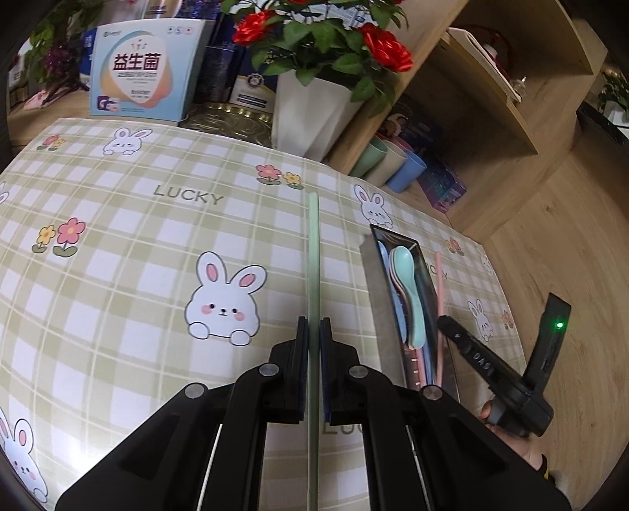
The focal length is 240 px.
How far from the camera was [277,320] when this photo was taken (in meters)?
0.228

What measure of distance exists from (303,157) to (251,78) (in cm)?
30.5

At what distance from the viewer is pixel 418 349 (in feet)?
0.866

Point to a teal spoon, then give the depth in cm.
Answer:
(409, 283), 30.8 cm

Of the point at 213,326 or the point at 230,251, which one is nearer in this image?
the point at 213,326

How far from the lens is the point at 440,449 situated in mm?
39

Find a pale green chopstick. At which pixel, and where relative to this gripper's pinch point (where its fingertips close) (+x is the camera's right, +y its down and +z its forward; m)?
(313, 252), offset (0.001, -0.041, 0.025)

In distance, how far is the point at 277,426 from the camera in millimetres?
167

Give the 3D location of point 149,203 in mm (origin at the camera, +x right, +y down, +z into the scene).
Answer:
(-194, -69, 234)

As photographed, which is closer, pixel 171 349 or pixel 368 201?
pixel 171 349

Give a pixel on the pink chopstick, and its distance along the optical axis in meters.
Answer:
(439, 283), 0.376 meters

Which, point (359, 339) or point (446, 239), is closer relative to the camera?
point (359, 339)

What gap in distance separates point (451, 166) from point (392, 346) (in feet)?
2.273

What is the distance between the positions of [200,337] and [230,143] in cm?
32.9

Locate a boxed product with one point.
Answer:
(142, 71)

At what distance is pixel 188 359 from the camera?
0.558 feet

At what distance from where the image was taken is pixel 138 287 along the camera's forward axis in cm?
18.0

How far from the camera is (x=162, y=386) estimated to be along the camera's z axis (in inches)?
5.76

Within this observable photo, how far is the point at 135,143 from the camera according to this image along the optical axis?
10.87 inches

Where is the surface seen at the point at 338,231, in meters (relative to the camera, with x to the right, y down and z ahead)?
(0.037, -0.043, 0.345)

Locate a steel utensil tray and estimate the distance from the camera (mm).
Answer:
(379,291), 277 mm

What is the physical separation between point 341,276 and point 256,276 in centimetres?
10.6
